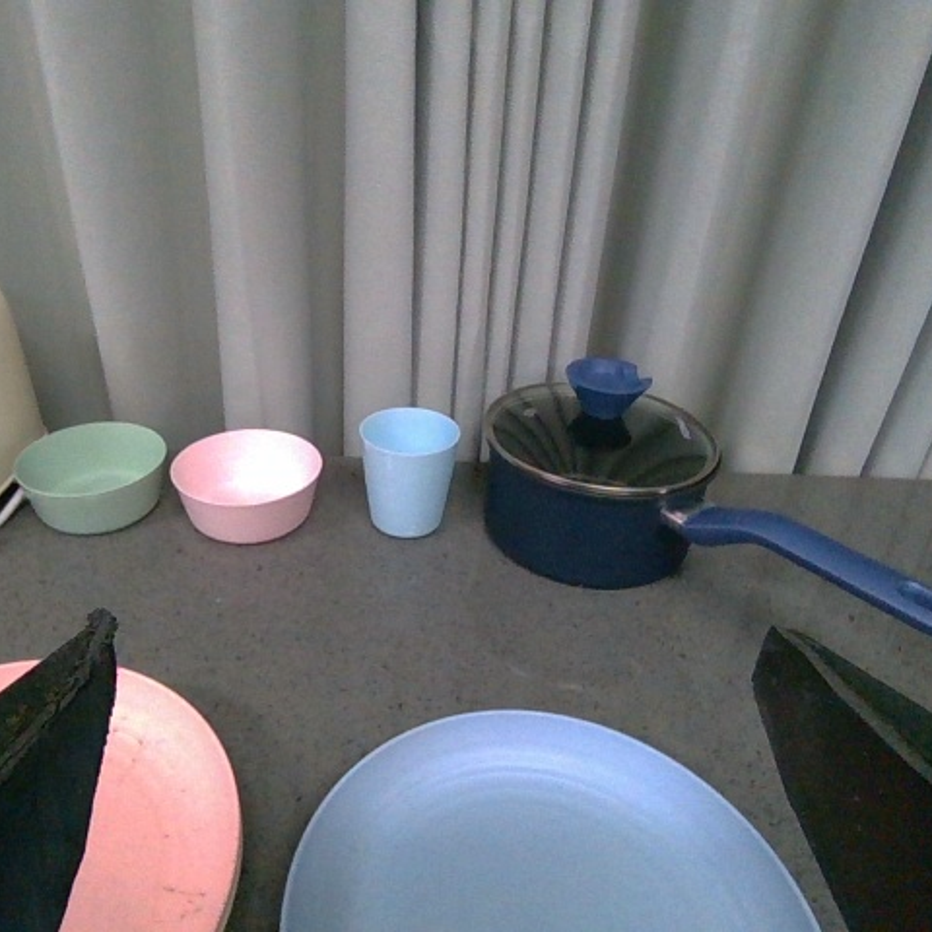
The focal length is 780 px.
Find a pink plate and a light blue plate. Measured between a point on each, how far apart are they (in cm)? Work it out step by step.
Pink plate: pixel (164, 797), depth: about 37.8 cm
Light blue plate: pixel (540, 837), depth: about 37.4 cm
Difference in the image plane: about 18.5 cm
Depth difference = 37.8 - 37.4 = 0.4 cm
Total distance = sqrt(difference in the image plane^2 + depth difference^2) = sqrt(18.5^2 + 0.4^2) = 18.5 cm
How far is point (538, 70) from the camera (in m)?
0.525
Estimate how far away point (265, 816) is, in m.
0.390
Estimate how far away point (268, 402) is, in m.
0.685
